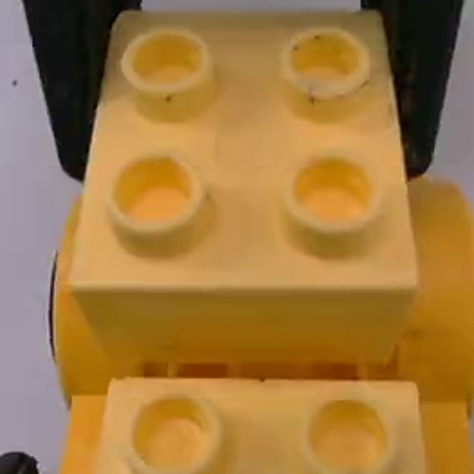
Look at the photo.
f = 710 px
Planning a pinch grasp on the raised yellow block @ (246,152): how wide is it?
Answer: around 31 mm
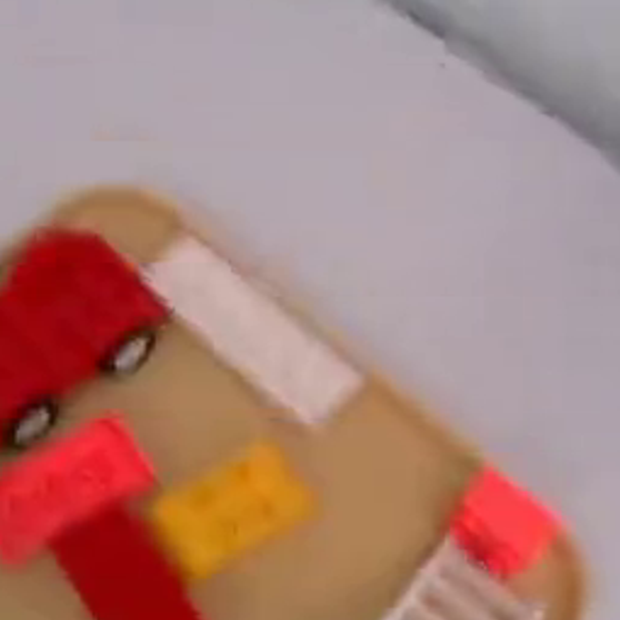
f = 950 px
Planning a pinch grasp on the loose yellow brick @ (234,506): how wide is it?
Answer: around 34 mm
